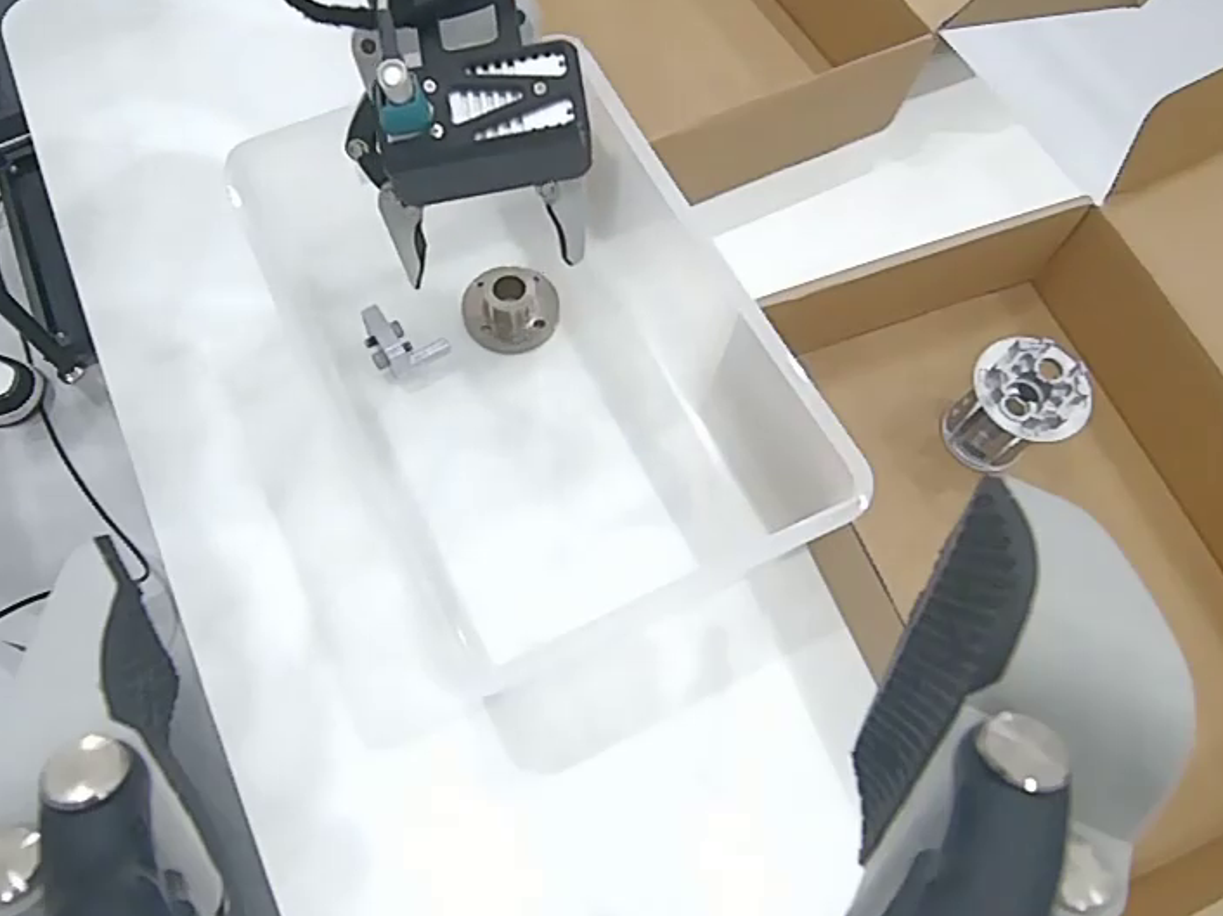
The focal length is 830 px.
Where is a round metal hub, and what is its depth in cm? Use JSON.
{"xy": [508, 310], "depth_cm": 46.1}
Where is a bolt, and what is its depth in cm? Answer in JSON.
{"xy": [1017, 748], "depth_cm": 7.5}
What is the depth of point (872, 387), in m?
0.470
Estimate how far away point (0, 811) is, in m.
0.080
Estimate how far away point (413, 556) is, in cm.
42.3
